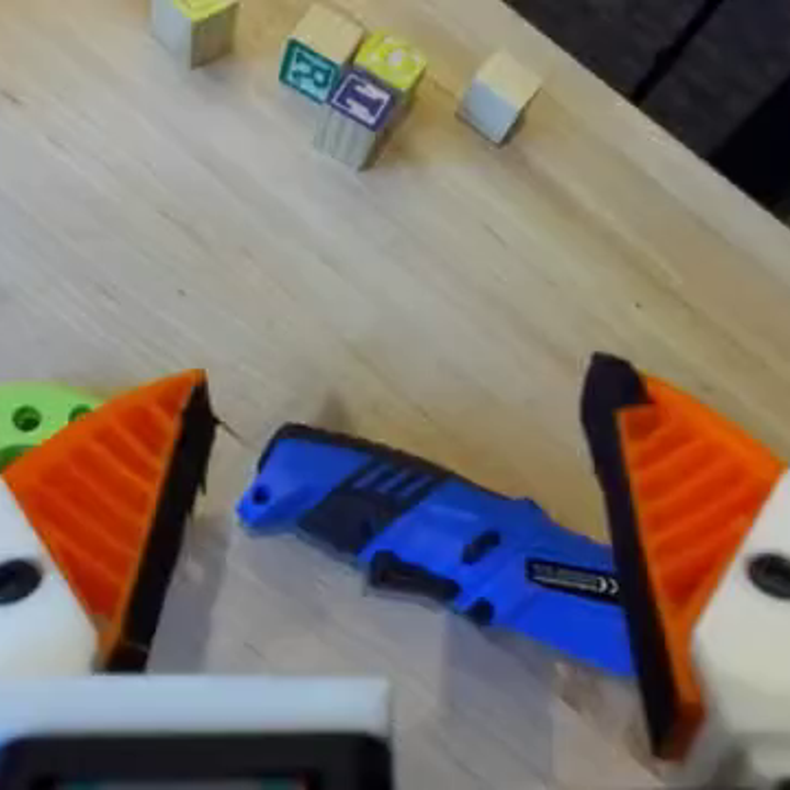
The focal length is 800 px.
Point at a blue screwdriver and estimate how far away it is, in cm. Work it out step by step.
Pixel: (431, 540)
Edges: (431, 600), (474, 482)
Span in the image = sqrt((474 - 431)^2 + (600 - 482)^2) = 126 px
True span: about 4.6 cm
Depth = focal length * true span / span in the image = 800 * 4.6 / 126 = 29.2 cm
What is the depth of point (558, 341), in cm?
39.2
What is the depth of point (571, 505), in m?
0.357
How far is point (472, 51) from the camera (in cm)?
46.0
